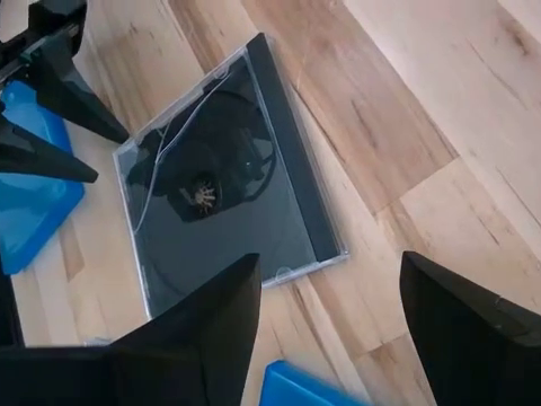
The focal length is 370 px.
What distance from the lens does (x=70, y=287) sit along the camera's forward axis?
1.038ft

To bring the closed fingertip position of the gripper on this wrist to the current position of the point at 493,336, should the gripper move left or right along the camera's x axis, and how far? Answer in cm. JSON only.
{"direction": "right", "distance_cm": 2.0}

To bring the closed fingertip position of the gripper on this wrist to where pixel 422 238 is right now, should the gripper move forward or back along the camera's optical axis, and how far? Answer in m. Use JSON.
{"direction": "forward", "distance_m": 0.038}

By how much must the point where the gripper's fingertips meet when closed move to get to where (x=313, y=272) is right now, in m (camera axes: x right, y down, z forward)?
(0.003, 0.015, 0.068)

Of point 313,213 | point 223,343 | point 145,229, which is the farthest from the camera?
point 145,229

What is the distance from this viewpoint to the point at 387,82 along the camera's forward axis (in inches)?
6.27

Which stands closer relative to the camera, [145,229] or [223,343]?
[223,343]

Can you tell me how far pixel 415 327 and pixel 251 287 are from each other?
0.042 meters

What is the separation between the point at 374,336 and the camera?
0.156 metres

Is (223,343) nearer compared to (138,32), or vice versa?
(223,343)

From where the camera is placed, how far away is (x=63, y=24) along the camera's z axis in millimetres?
271

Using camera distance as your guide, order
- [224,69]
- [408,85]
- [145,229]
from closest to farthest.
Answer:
[408,85] → [224,69] → [145,229]

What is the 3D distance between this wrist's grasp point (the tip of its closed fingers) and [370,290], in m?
0.060

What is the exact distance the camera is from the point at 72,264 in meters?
0.316

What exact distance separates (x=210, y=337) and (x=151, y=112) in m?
0.231

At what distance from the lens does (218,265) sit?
0.214 m

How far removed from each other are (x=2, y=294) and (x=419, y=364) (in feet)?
1.374

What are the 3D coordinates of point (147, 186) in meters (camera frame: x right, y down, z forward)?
(-0.085, -0.011, 0.259)

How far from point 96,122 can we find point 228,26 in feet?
0.401

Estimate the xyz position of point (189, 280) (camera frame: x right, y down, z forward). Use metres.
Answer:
(-0.049, 0.048, 0.228)

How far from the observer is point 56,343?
32.6 centimetres

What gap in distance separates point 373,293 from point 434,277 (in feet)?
0.262

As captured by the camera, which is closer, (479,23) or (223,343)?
(223,343)

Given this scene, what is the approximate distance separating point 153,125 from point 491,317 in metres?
0.242

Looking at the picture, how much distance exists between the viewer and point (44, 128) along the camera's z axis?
13.12 inches

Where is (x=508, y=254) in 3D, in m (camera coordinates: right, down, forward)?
(0.088, 0.019, 0.127)

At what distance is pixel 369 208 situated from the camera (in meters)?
0.161
